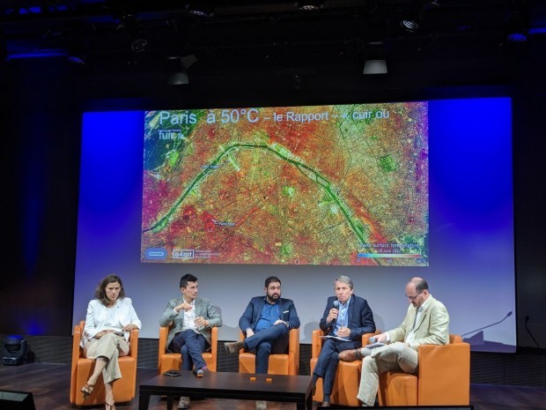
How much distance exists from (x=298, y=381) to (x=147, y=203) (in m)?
3.41

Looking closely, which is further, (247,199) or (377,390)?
(247,199)

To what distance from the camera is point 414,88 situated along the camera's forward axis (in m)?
6.70

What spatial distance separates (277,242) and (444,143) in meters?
2.16

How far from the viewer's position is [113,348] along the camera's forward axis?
5059 mm

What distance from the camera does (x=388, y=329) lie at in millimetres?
6555

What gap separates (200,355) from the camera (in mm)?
5363

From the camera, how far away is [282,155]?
6.80m

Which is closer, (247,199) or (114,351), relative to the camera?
(114,351)

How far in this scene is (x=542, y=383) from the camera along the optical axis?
20.2 feet

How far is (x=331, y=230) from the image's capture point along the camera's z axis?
6629 millimetres

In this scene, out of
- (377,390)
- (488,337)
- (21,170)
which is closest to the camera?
(377,390)

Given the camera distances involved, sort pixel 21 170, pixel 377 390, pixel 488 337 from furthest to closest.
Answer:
pixel 21 170 > pixel 488 337 > pixel 377 390

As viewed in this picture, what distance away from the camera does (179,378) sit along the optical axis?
440 centimetres

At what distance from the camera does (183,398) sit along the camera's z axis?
5109 millimetres

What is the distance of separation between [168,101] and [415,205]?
315 cm

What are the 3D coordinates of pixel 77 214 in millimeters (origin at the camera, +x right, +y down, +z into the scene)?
(-2389, 119, 7281)

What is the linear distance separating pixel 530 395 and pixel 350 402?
1.95m

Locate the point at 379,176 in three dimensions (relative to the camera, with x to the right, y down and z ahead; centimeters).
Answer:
(118, -31, 661)

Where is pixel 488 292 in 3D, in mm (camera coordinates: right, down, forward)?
(2314, 937, 6391)

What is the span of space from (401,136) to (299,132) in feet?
3.72

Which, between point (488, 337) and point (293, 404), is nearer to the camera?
point (293, 404)

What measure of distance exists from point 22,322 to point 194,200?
268 cm
